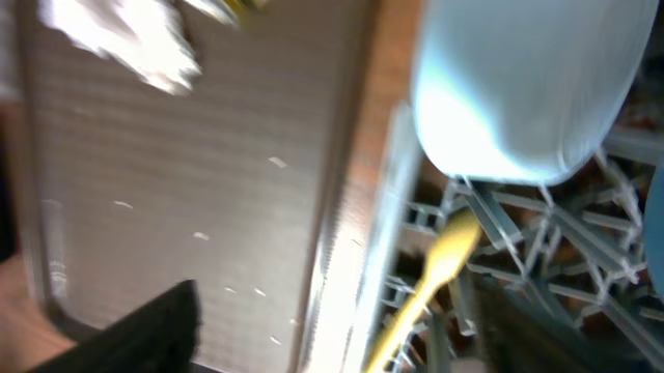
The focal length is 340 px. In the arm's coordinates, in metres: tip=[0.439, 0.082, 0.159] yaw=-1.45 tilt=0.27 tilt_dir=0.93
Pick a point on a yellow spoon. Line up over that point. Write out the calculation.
Yellow spoon: pixel (450, 250)
Going straight down, the gripper lands at: (373, 179)
Offset right in the image ~ 0.055 m
Offset up in the image ~ -0.037 m
Image right, in the arm's axes = (cos(yaw), sin(yaw)) = (cos(-1.45), sin(-1.45)) = (0.121, -0.993)
Image up, in the arm's axes = (-sin(yaw), cos(yaw)) = (0.993, 0.121)
Move = offset right * image right + offset up * image up = 0.055 * (0.121, -0.993) + (-0.037) * (0.993, 0.121) = (-0.030, -0.059) m
Target = tip + move = (0.439, 0.082) + (-0.030, -0.059) = (0.409, 0.023) m
Length of the move = sqrt((-0.030)**2 + (-0.059)**2) = 0.066 m
Already lined up (within 0.02 m)? 0.066 >= 0.02, so no
